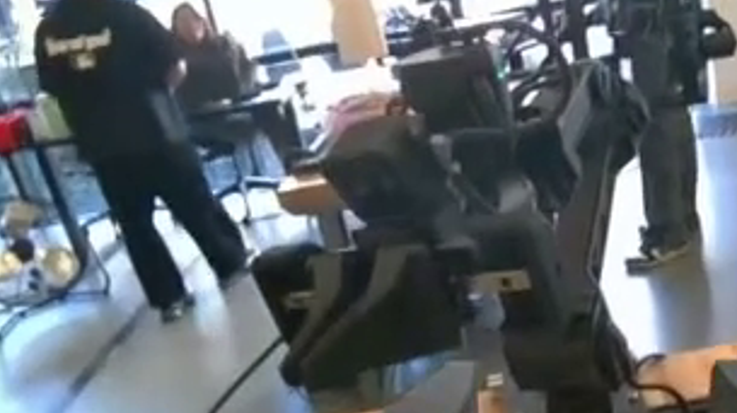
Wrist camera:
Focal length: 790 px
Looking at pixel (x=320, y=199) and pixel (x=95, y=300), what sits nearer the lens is pixel (x=320, y=199).
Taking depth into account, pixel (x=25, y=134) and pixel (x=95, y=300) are 0.87 m apart.
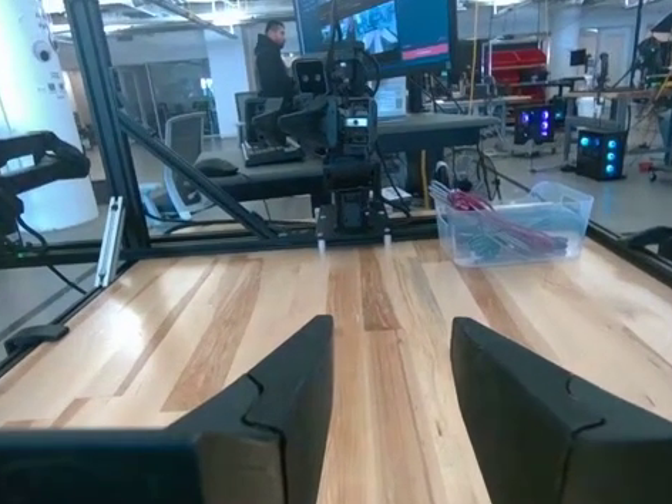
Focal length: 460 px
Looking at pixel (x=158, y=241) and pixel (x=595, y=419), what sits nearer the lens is pixel (x=595, y=419).
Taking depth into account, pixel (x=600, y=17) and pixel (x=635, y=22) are 0.33 m apart.
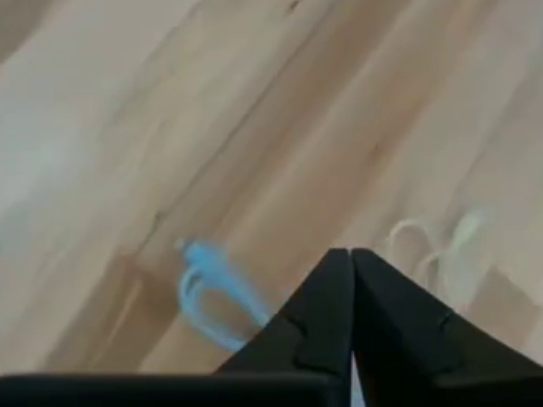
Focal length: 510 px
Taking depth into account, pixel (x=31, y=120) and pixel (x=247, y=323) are 0.14 m apart.
